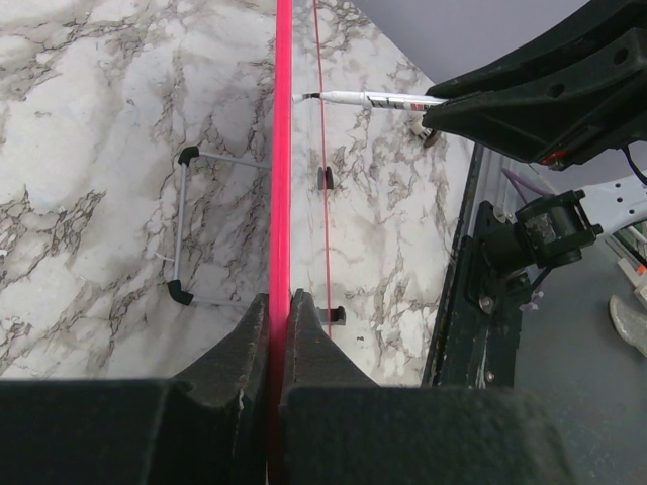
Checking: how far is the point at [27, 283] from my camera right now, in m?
Looks like 0.31m.
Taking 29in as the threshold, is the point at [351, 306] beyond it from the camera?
No.
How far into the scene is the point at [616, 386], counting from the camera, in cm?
Close to 73cm.
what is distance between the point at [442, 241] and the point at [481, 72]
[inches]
It comes to 14in.
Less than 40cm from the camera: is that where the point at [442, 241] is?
No.
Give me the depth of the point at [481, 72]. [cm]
28cm or so.
